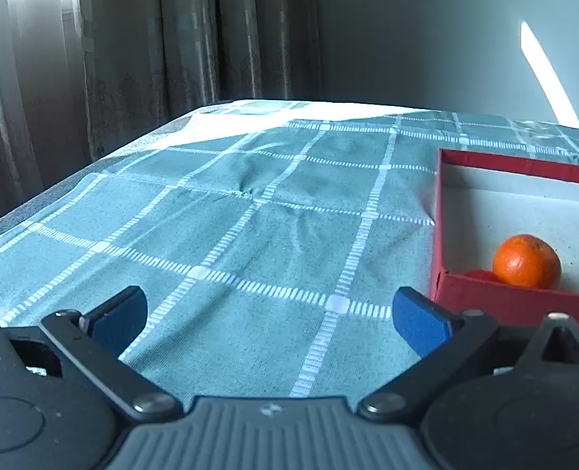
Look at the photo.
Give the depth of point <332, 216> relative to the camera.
~11.9 inches
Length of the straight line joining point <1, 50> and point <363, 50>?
~40.6 inches
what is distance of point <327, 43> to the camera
~47.1 inches
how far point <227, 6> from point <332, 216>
~32.0 inches
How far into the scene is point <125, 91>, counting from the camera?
~31.3 inches
